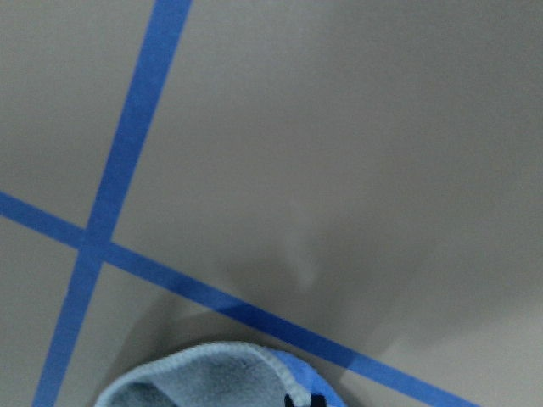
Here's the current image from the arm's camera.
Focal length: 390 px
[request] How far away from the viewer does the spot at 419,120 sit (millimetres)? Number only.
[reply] 122
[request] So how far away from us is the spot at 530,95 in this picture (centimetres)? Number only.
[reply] 12
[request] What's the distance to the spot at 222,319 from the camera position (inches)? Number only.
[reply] 6
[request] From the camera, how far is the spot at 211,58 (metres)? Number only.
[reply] 0.12
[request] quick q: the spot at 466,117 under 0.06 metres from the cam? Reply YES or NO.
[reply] NO.
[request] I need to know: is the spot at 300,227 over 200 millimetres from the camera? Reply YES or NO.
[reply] NO.
